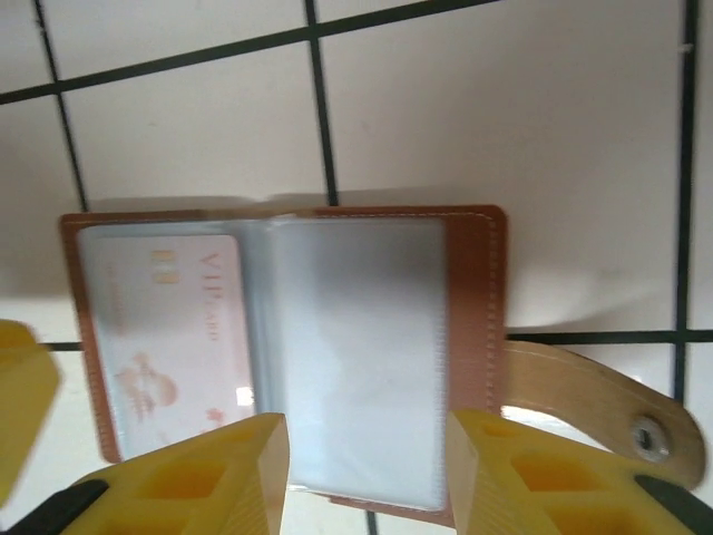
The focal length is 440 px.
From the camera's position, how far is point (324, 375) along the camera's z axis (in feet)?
0.484

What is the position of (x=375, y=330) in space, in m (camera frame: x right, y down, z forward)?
(0.006, 0.019, 0.141)

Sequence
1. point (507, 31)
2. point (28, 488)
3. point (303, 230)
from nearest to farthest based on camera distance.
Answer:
point (507, 31) < point (303, 230) < point (28, 488)

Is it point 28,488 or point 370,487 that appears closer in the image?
point 370,487

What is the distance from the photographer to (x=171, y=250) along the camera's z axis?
14.7 centimetres

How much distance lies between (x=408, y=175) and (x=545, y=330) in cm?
6.4

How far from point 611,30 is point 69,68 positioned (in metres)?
0.175

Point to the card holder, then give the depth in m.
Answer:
(474,290), 0.131 m

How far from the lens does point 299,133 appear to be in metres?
0.141

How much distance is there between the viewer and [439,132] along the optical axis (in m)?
0.130

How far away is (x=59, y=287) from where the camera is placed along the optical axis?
0.179 metres

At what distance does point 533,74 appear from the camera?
4.76 inches

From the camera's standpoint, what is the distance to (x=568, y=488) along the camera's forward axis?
70 millimetres

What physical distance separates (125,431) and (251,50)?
0.147m

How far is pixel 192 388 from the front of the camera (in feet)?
0.515

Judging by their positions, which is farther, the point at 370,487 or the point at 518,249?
the point at 370,487

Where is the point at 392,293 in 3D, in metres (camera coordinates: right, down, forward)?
(0.011, 0.007, 0.138)

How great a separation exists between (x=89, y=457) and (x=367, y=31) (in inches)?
8.22
